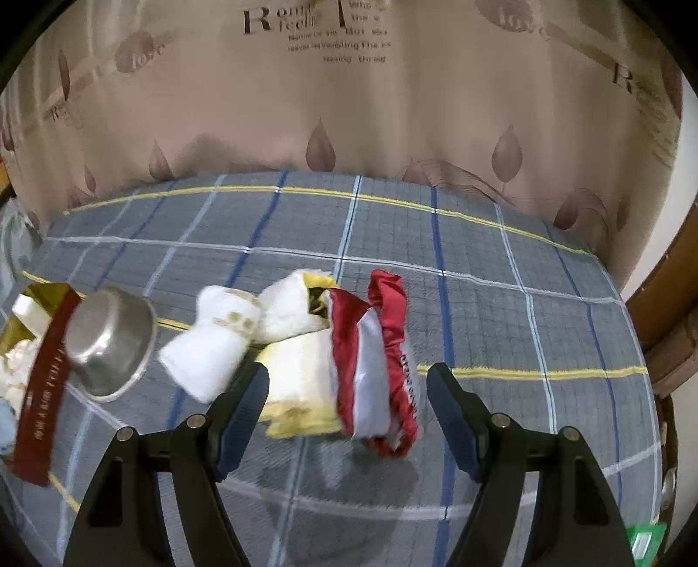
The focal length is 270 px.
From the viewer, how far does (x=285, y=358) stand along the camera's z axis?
168 mm

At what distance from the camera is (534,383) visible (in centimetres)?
18.8

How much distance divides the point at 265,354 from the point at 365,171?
0.934 feet

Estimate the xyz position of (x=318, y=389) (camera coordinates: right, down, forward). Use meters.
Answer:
(-0.017, 0.054, 0.149)

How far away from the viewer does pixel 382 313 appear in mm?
152

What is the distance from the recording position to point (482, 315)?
0.767 feet

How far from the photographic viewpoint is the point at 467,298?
245 mm

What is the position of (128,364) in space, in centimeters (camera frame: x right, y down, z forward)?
(-19.2, 6.1, 17.2)

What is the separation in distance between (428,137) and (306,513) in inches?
16.11

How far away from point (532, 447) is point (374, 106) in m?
0.35

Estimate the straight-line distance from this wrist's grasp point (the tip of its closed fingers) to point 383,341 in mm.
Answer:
24

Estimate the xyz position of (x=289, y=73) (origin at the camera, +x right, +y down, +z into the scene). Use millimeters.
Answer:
(-73, -276, 241)

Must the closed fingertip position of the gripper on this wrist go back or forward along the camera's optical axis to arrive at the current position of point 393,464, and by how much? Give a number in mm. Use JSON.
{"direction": "forward", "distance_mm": 23}

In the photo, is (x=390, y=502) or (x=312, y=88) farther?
(x=312, y=88)

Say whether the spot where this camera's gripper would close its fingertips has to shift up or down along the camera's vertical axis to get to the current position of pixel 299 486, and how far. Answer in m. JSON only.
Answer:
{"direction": "down", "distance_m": 0.087}

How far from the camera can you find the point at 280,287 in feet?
0.62

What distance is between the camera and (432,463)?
15.2 centimetres

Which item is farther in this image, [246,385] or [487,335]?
[487,335]

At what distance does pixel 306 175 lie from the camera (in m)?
0.35

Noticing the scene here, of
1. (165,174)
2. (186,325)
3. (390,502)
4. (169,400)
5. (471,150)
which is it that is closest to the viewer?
(390,502)

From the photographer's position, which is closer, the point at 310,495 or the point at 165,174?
the point at 310,495

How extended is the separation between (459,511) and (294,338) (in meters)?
0.17

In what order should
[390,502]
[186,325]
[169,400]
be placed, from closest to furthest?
[390,502], [169,400], [186,325]

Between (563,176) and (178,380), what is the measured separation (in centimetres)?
53.1

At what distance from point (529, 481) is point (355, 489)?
0.14 m

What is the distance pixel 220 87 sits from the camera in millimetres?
253

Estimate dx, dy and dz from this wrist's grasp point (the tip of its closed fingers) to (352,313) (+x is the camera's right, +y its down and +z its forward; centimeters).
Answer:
(0.1, -2.7, 1.8)
